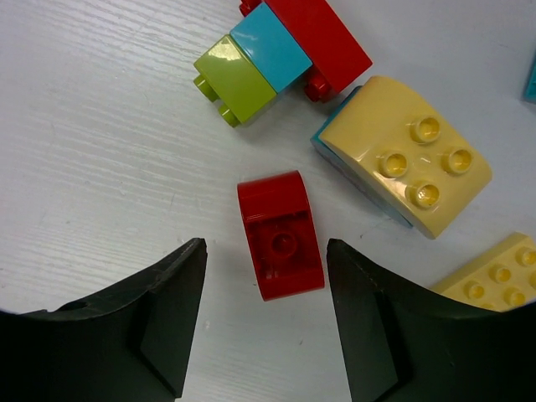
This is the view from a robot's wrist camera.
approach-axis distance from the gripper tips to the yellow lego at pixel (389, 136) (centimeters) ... 0.9
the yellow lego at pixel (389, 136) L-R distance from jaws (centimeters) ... 4.3 to the right
